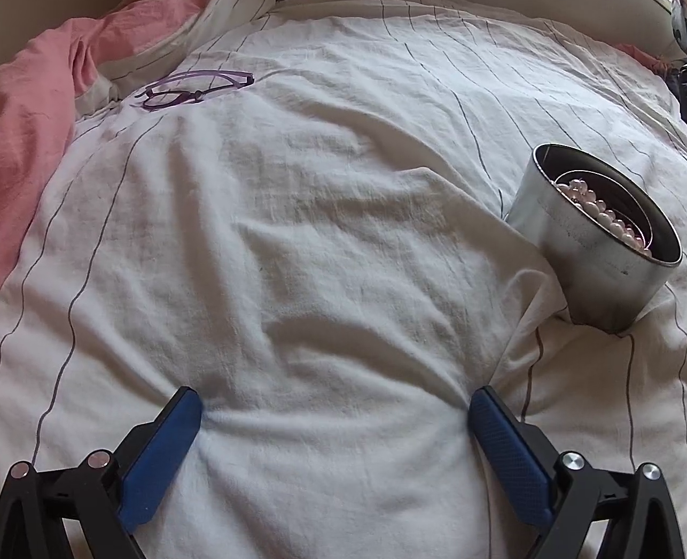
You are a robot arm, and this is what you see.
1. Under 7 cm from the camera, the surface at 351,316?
no
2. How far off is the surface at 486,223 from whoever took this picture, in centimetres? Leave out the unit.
13.0
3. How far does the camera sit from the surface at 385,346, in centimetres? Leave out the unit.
10.7
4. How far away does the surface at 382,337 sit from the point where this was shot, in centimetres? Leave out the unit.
10.8
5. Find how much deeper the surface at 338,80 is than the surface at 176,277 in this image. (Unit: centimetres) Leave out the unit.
11.2
